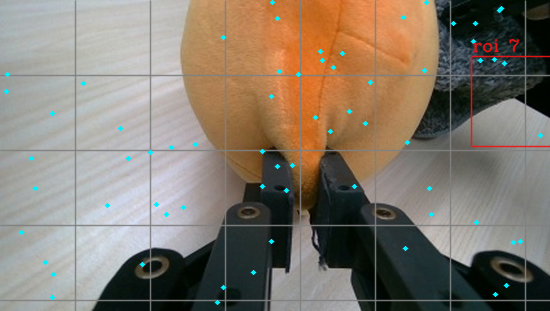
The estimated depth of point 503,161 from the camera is 0.223 meters.
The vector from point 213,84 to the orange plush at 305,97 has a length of 0.029 meters.
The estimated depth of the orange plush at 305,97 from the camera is 0.082 meters.
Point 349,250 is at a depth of 0.077 meters.
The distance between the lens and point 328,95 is 0.083 meters.
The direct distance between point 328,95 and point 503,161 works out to 0.218 meters.
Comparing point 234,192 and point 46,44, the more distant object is point 46,44.
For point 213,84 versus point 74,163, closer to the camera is point 213,84.
